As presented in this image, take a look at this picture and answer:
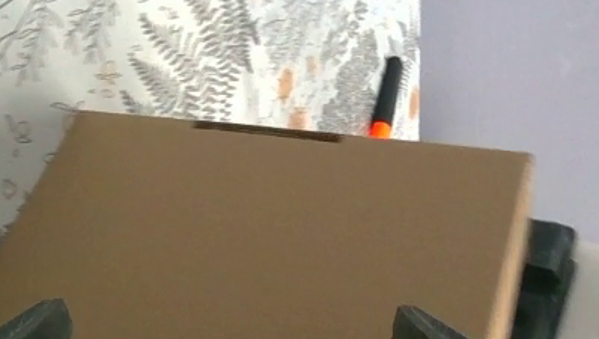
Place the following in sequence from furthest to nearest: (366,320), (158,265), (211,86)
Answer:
(211,86)
(158,265)
(366,320)

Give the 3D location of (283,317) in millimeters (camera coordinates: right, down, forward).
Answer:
(-5, 43, 184)

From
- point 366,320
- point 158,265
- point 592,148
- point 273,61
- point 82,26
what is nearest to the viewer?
point 366,320

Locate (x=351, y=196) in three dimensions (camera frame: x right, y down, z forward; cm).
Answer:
(1.6, 0.9, 20.3)

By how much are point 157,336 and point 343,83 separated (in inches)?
15.71

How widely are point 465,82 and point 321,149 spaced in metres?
0.67

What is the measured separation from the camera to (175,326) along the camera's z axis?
0.629 ft

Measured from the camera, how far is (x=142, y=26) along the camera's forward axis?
0.31 metres

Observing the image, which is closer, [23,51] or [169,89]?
[23,51]

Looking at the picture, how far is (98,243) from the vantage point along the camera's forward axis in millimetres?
223

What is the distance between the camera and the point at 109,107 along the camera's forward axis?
0.29 metres

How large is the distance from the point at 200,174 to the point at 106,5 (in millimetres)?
103

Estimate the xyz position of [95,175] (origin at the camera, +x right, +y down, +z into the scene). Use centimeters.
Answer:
(-7.9, 0.2, 24.5)

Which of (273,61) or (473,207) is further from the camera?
(273,61)

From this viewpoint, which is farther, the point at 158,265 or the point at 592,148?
the point at 592,148

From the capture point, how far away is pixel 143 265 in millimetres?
210

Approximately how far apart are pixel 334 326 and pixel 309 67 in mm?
335

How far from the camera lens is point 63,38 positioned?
0.859 feet

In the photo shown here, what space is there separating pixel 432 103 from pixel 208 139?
67.7 centimetres

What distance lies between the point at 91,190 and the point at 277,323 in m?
0.10

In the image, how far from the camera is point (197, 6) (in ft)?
1.14

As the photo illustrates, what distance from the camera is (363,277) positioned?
0.607 feet

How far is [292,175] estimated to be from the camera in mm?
215
